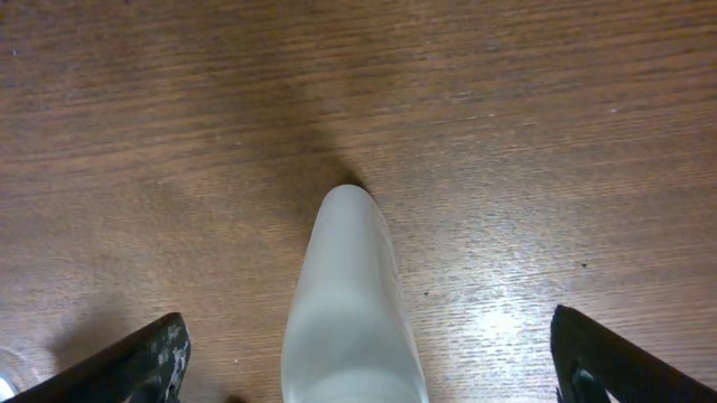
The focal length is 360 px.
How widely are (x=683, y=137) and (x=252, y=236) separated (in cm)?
19.9

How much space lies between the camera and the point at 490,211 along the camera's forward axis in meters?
0.17

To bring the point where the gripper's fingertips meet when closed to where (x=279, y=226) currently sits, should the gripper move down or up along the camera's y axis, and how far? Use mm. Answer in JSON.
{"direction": "up", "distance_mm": 23}

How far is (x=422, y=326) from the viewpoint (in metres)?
0.19

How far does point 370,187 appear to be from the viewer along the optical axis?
165 millimetres

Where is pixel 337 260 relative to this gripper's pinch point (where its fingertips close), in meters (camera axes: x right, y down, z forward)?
(-0.004, -0.019, 0.002)

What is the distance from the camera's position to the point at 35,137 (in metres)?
0.16

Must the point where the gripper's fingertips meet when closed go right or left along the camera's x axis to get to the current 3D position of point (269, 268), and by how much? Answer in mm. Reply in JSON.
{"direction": "left", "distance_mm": 41}

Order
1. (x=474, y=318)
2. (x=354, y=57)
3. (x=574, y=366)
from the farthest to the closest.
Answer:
(x=474, y=318)
(x=354, y=57)
(x=574, y=366)

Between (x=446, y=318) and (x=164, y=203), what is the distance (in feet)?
0.48

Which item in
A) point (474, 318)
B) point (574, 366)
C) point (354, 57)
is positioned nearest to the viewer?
point (574, 366)

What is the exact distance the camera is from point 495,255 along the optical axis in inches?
6.88

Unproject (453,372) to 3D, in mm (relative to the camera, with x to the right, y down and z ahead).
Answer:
(53, 93, 195)

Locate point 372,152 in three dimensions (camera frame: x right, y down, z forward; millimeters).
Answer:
(8, -21, 160)

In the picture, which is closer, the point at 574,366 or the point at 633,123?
the point at 574,366

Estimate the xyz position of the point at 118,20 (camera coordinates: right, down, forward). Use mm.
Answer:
(-95, -72, 144)

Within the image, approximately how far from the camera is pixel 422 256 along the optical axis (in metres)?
0.17

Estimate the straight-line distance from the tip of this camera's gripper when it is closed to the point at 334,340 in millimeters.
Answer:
22

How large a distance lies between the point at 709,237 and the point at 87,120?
0.953ft

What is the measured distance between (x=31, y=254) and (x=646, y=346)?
0.32 metres

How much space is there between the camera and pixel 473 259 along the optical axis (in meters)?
0.17

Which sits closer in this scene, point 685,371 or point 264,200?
point 264,200

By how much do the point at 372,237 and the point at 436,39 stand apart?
0.283ft

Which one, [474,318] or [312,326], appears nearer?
[312,326]

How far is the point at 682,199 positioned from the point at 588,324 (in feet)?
0.44

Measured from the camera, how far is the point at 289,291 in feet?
0.59

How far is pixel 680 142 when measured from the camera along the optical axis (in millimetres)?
159
